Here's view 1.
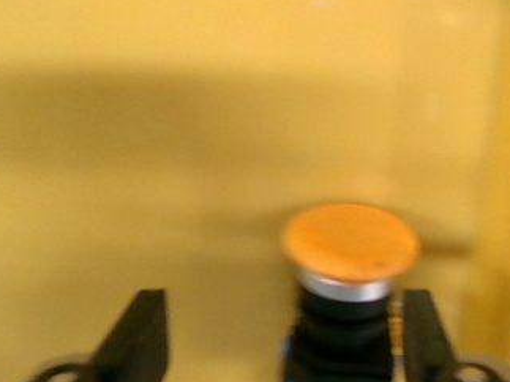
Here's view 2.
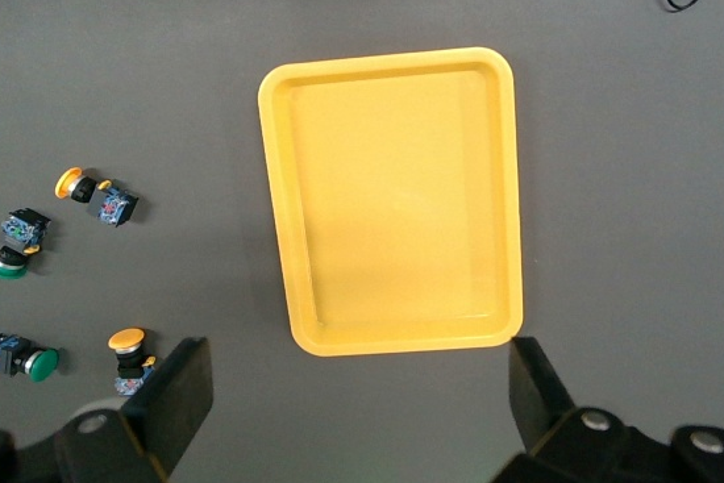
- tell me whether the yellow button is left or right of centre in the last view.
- left
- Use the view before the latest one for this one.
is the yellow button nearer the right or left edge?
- right
